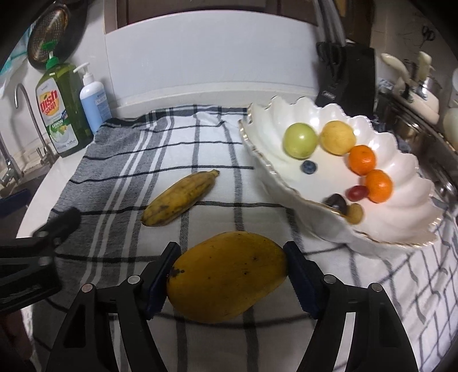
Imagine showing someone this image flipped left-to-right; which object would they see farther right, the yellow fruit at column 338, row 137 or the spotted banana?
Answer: the spotted banana
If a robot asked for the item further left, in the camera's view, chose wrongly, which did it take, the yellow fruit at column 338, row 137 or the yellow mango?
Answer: the yellow fruit
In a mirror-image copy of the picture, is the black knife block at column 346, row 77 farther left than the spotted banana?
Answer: yes
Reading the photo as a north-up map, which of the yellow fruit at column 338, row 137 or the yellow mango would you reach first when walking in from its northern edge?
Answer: the yellow fruit
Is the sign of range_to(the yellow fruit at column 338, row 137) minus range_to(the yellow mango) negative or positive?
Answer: positive
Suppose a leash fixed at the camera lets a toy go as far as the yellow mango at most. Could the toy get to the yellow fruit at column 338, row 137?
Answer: no
